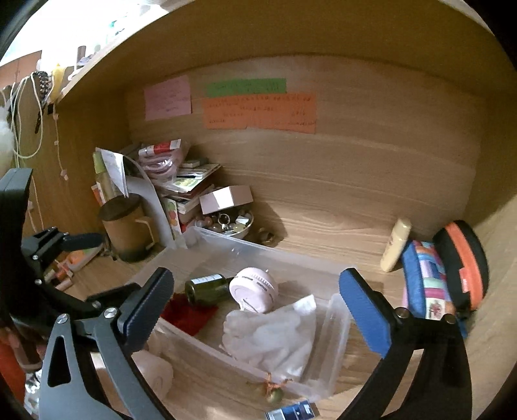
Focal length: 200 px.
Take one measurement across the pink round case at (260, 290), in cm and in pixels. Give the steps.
True size ~ 6.2 cm
Opposite edges: (229, 285), (278, 294)
Size in pixels = sqrt((278 - 229)**2 + (294 - 285)**2) = 50 px
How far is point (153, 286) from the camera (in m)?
0.083
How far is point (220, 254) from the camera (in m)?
0.330
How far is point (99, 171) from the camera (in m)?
0.303
